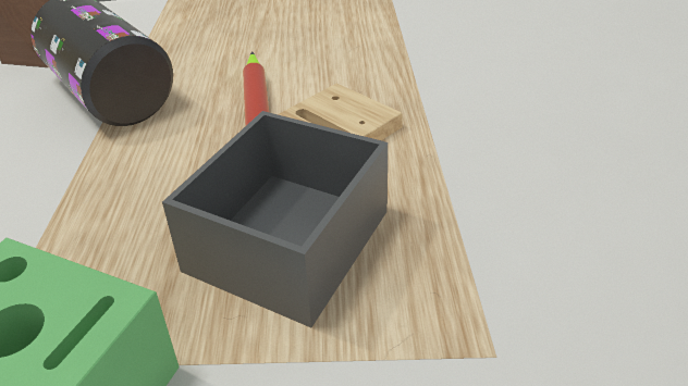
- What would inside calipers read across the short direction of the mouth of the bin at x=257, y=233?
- About 2.8 inches
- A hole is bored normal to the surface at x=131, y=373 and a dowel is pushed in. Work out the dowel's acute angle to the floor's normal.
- About 90°
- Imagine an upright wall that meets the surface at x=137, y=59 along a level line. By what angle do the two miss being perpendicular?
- About 90°
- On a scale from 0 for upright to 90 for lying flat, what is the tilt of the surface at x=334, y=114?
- About 90°
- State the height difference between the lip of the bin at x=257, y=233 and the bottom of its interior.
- About 1.7 inches
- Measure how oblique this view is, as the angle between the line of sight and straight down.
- About 50°
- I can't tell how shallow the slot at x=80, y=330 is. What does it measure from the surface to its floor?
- About 0.3 inches
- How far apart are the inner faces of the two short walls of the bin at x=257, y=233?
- About 3.2 inches
